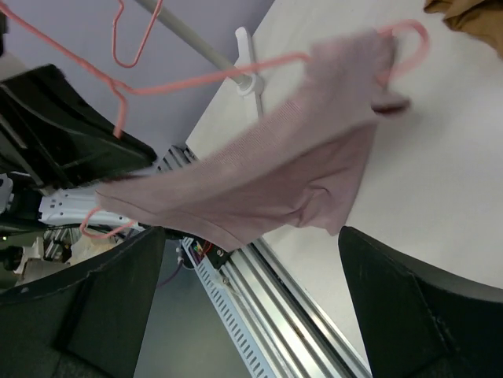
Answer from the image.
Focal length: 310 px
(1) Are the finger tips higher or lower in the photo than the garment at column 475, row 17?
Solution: Lower
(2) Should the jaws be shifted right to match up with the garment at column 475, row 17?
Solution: Yes
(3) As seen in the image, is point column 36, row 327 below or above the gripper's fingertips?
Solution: Below
